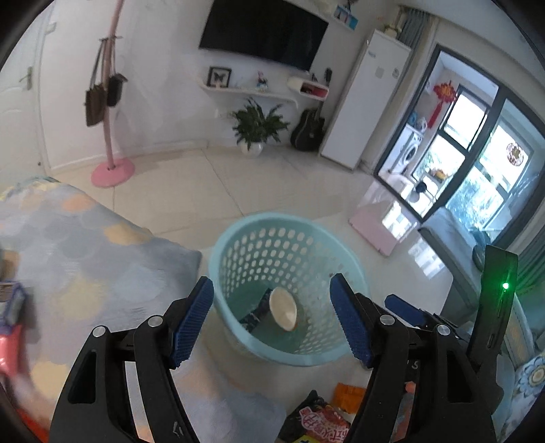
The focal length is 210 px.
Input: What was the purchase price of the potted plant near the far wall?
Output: The photograph does not indicate what the plant cost.
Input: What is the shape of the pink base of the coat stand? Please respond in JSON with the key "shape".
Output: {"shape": "round"}
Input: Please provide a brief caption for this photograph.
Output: Gripper above a pale green tub indoors
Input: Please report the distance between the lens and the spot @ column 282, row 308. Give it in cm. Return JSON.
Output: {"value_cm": 41.6}
